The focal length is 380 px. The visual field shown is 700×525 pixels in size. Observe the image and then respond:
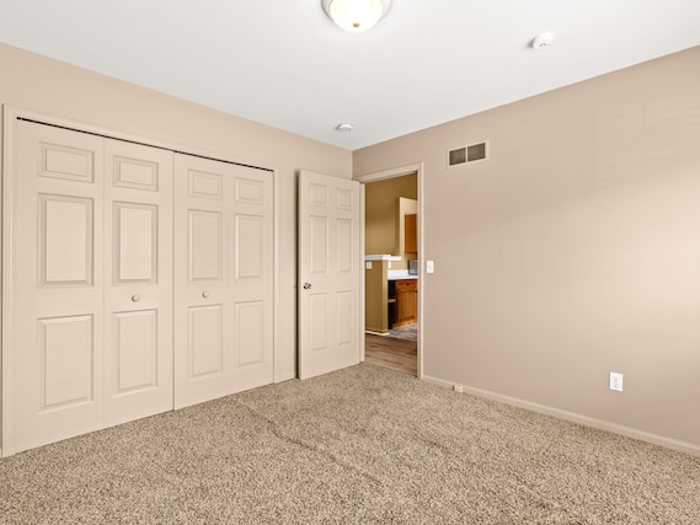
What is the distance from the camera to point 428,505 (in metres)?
1.81

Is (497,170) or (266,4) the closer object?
(266,4)

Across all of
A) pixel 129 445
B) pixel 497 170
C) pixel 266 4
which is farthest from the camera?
pixel 497 170

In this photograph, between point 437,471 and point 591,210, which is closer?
point 437,471

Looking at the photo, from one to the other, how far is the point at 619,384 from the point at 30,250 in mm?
3994

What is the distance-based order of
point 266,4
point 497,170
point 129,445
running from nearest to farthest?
point 266,4, point 129,445, point 497,170

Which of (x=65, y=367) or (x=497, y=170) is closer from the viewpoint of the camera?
(x=65, y=367)

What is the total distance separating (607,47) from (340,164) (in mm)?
2669

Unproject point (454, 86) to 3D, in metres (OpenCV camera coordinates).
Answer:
(0.80, -1.34, 2.85)

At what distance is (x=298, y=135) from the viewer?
3906 millimetres

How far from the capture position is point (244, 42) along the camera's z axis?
7.52ft

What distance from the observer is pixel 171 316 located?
3007mm

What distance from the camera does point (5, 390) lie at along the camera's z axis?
2.29 meters

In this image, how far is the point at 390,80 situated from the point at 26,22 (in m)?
2.20

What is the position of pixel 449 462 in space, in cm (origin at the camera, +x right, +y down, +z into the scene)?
(59, 118, 220)

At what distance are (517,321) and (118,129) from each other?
340cm

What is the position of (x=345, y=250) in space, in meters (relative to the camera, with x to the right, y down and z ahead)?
(-0.05, -0.14, 4.22)

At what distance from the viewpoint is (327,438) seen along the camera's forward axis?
251 cm

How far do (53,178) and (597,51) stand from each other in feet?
11.8

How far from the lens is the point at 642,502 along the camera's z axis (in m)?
1.84

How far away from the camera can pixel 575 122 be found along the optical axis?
2768 millimetres

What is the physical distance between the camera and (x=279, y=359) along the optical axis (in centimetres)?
373

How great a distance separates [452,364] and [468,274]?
0.86 m
